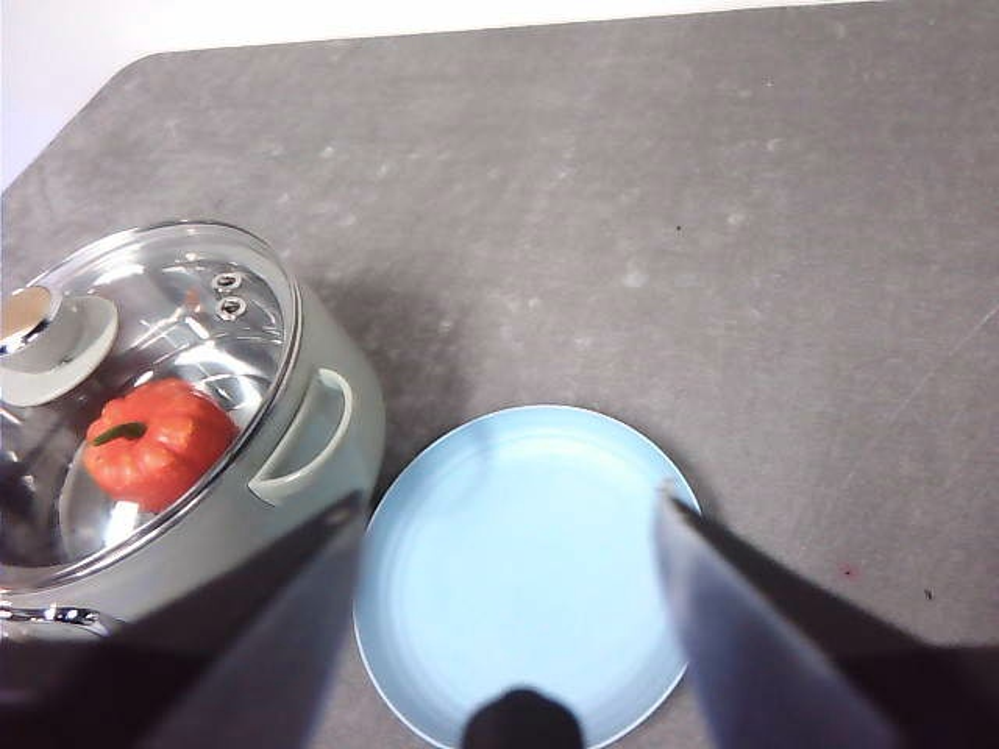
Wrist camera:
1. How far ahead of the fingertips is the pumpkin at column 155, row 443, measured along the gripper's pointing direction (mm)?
237 millimeters.
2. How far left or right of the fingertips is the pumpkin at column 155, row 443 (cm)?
19.7 centimeters to the left.
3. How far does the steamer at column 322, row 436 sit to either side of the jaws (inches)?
3.9 inches to the left.
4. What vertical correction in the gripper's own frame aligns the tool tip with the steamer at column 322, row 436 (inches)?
3.7 inches down.
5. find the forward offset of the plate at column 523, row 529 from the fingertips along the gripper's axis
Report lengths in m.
0.241 meters.
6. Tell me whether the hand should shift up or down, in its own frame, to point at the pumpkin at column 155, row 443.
Down.
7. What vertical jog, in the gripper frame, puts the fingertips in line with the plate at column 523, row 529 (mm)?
166 millimeters down.
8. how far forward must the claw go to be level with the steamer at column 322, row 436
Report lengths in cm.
21.8 centimeters.
